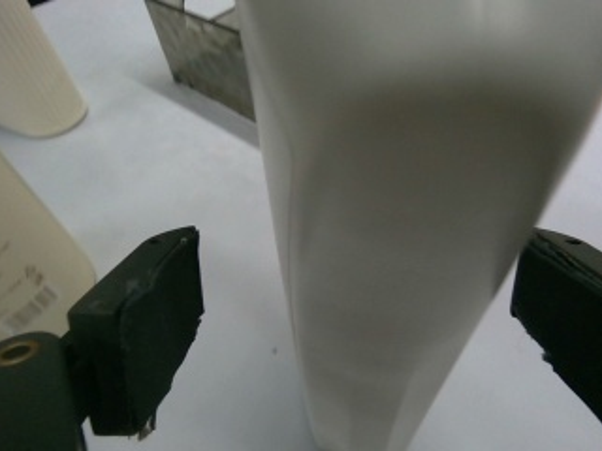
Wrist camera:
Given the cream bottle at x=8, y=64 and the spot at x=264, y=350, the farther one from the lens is the cream bottle at x=8, y=64.
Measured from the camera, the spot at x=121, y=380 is 6.7 cm away.
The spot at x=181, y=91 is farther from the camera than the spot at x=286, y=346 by 15.2 cm.
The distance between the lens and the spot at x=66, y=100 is 33.3 cm.
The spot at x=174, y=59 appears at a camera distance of 35.0 cm.
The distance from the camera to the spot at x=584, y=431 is 17.6 cm.
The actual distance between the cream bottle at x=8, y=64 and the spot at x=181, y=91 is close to 12.2 cm.
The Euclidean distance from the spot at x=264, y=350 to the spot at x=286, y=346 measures 1.2 cm.
